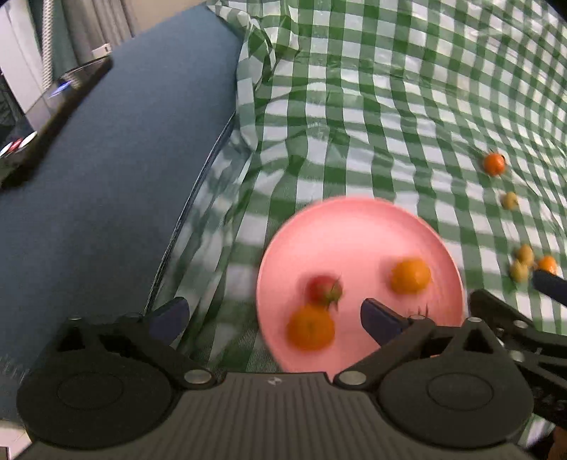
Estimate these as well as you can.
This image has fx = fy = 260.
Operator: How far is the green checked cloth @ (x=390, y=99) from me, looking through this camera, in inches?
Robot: Looks like 15.0 in.
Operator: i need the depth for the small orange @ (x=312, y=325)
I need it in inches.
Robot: Approximately 7.5 in.
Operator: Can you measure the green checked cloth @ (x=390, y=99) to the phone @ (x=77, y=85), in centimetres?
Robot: 44.7 cm or so.
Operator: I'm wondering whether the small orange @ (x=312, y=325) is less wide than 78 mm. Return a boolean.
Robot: True
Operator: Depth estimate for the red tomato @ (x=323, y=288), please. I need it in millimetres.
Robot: Estimated at 215 mm.
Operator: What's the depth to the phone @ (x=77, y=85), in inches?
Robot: Close to 5.7 in.
